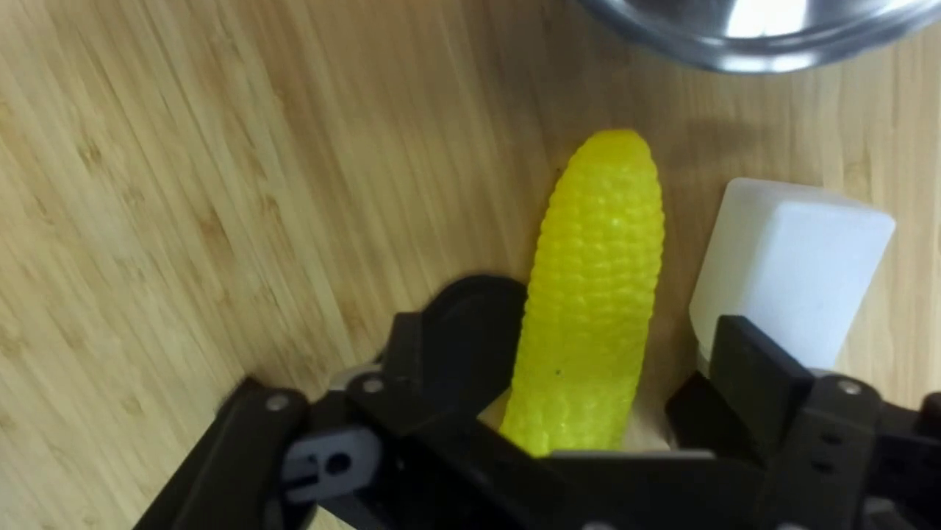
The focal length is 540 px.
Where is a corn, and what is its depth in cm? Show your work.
Position in the image: (588, 294)
Edges: (528, 282), (653, 307)
Size in pixels = √((653 − 528)² + (307 − 282)²) = 127 px
True size ≈ 4.2 cm
Depth = focal length × true size / size in pixels = 540 × 4.2 / 127 = 17.9 cm
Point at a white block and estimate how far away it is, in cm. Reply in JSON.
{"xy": [802, 266], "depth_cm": 16.2}
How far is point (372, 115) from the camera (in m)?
0.186
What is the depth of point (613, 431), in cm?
19.1
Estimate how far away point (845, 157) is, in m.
0.180
